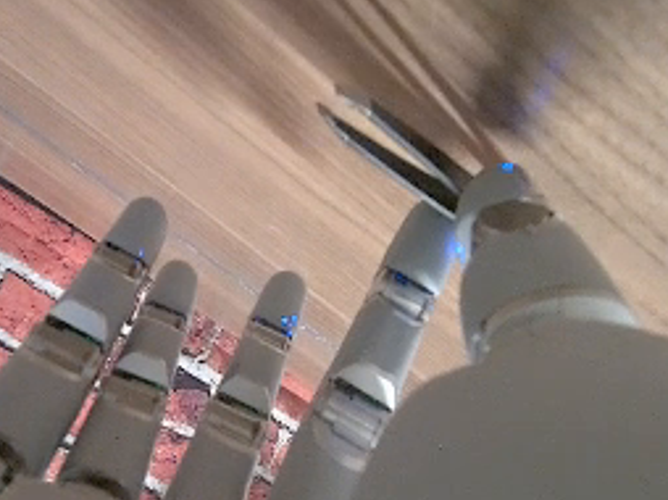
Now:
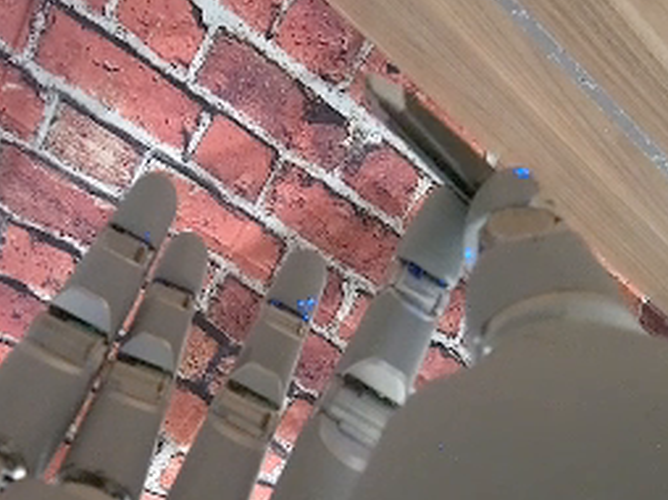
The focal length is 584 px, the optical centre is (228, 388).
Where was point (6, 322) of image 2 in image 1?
out of view
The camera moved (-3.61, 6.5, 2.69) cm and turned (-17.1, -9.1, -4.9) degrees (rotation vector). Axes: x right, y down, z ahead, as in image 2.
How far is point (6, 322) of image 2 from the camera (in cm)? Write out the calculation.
Match in image 1: out of view, so can't triangulate
Depth by eye ≈ 70.1 cm
